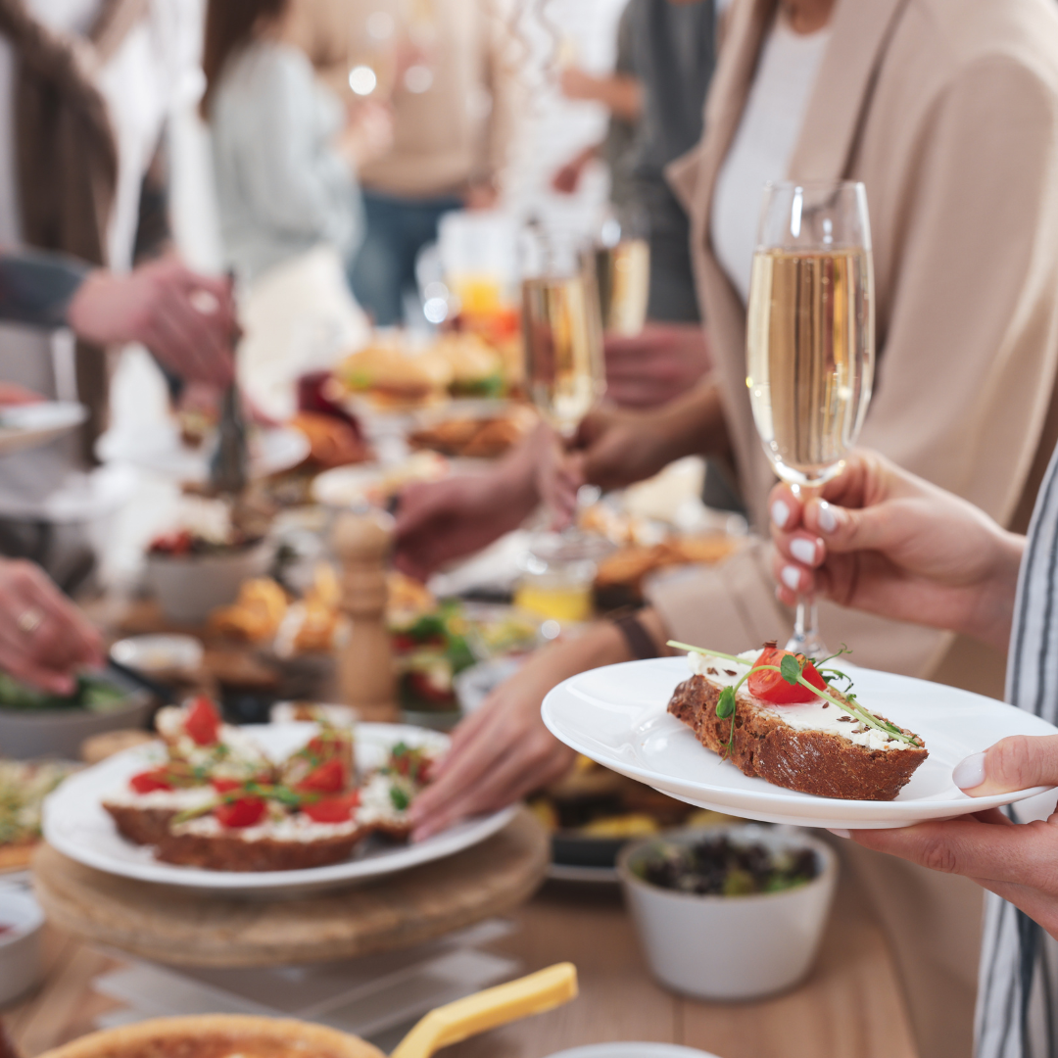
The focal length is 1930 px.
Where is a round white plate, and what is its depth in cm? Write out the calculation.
Position in the image: (139, 862)
Endpoints: (43, 824), (510, 818)
Apparent size = √((510 − 43)² + (824 − 818)²) = 467 px
Real size ≈ 25.5 cm
Depth = focal length × real size / apparent size = 1930 × 25.5 / 467 = 105.4 cm
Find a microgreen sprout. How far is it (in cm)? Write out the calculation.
Position in the image: (796, 677)
Endpoints: (668, 644), (920, 743)
Apparent size = √((920 − 668)² + (743 − 644)²) = 271 px
Real size ≈ 11.0 cm
Depth = focal length × real size / apparent size = 1930 × 11.0 / 271 = 78.3 cm
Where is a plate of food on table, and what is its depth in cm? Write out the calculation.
Position in the image: (256, 804)
Endpoints: (43, 810), (510, 810)
Apparent size = 510 − 43 = 467 px
Real size ≈ 25.8 cm
Depth = focal length × real size / apparent size = 1930 × 25.8 / 467 = 106.6 cm
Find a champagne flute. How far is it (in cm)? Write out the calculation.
Position in the image: (809, 342)
Endpoints: (801, 650), (814, 185)
Apparent size = √((814 − 801)² + (650 − 185)²) = 465 px
Real size ≈ 20.9 cm
Depth = focal length × real size / apparent size = 1930 × 20.9 / 465 = 86.7 cm
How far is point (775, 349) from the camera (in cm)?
86.9
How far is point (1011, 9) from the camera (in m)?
1.05
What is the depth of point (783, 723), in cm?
77.6
